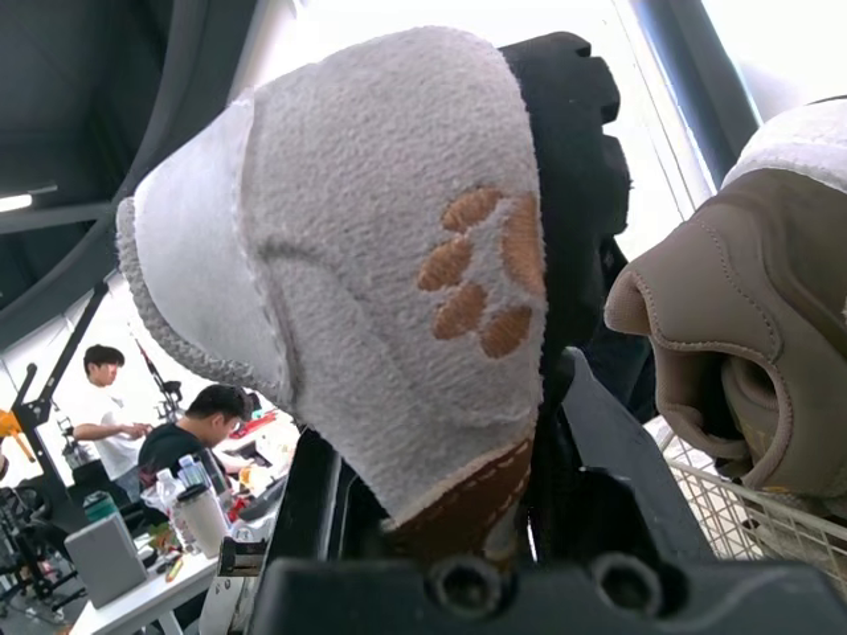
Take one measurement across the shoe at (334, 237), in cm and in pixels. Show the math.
True size ≈ 6.3 cm
Opposite edges: (153, 171), (590, 332)
Size in the image = √((590 − 153)² + (332 − 171)²) = 466 px
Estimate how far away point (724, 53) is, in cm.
106.3
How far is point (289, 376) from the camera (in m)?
0.06
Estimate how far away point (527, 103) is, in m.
0.06
